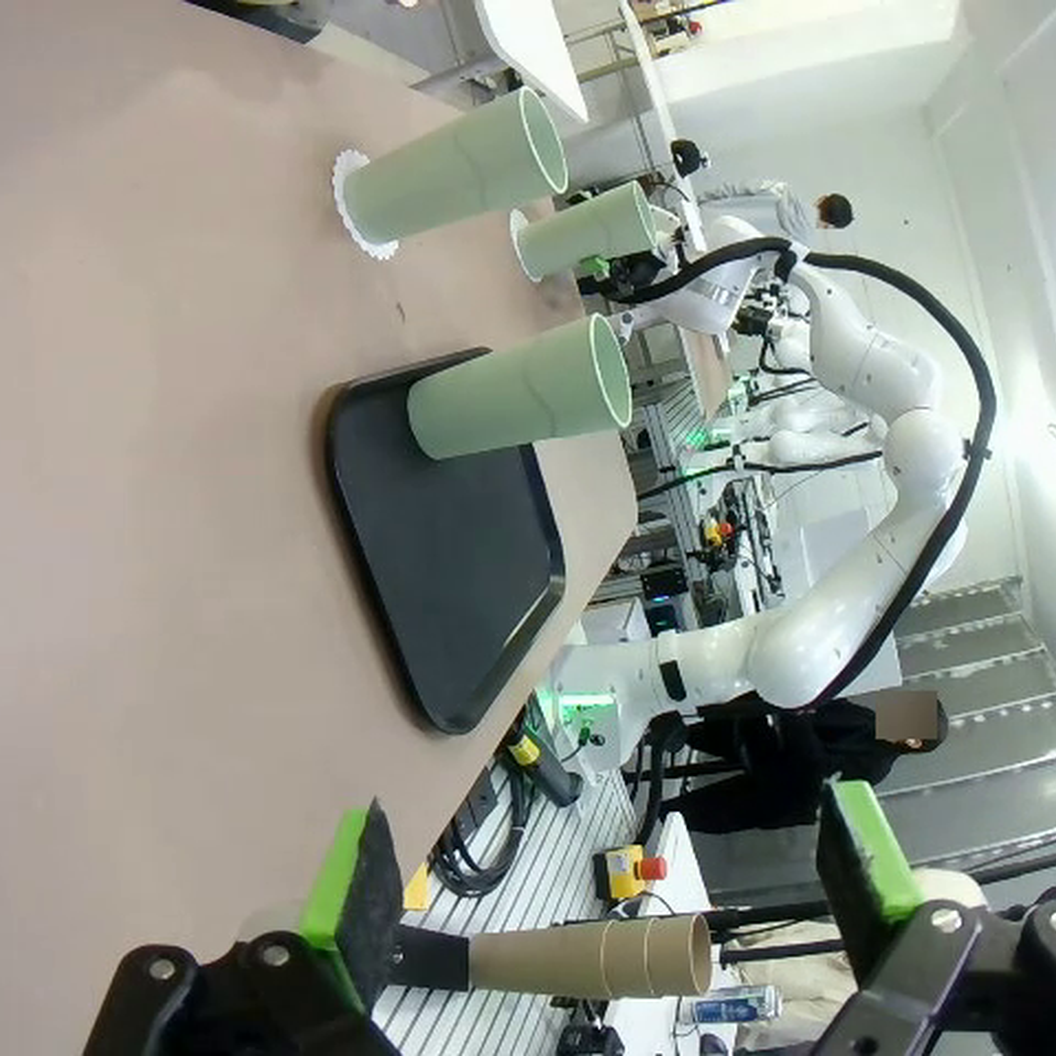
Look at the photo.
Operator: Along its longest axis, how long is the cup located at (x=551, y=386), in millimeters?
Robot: Best guess, 173 mm.
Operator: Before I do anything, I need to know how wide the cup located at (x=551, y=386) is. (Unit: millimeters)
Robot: Best guess: 71 mm.
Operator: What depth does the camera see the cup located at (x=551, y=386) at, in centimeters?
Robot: Close to 55.2 cm.
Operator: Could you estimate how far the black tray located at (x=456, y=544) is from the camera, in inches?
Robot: Its depth is about 24.9 in.
